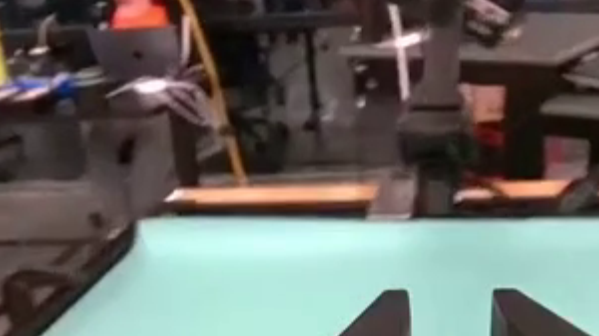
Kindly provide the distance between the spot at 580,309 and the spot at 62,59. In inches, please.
95.3 in
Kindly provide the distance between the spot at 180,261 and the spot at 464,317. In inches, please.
12.7 in
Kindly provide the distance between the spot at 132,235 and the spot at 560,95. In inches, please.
27.8 in
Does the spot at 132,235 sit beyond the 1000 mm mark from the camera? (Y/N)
N
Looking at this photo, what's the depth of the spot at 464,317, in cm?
54.8 cm
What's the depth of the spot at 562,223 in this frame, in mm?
690 mm
